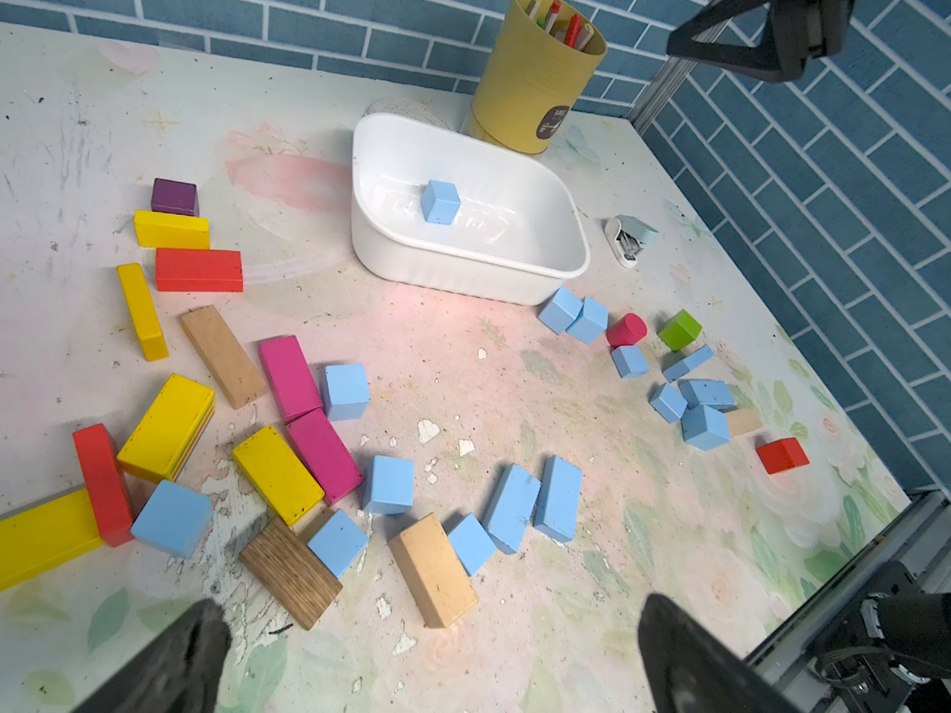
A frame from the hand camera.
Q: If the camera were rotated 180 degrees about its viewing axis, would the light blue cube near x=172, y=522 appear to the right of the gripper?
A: yes
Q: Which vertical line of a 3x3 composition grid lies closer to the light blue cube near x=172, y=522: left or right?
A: left
